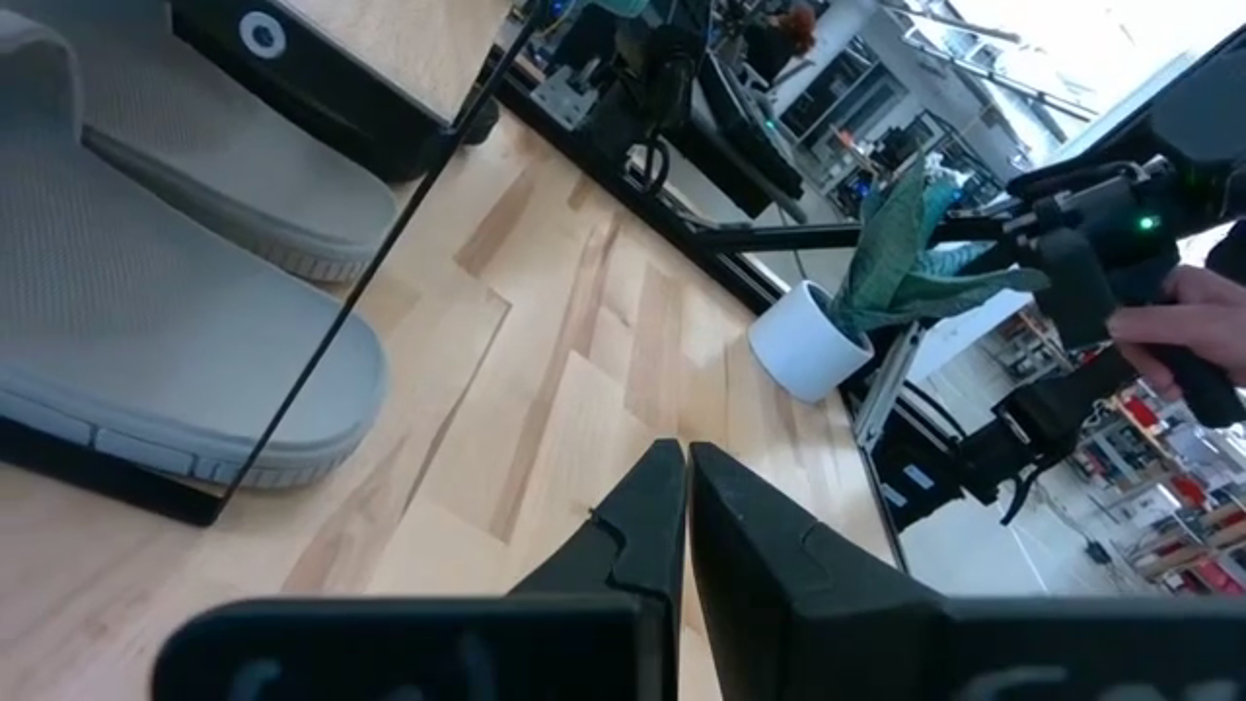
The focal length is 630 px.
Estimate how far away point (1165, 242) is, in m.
0.389
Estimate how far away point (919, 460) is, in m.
0.730
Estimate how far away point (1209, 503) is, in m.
3.729
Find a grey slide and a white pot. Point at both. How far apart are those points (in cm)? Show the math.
Grey slide: at (162, 332), depth ≈ 19.2 cm
White pot: at (810, 357), depth ≈ 55.9 cm
Offset across the image ≈ 30.5 cm
Depth offset = 55.9 − 19.2 = 36.7 cm
Straight-line distance = √(offset across the image² + depth offset²) = √(30.5² + 36.7²) = 47.7 cm
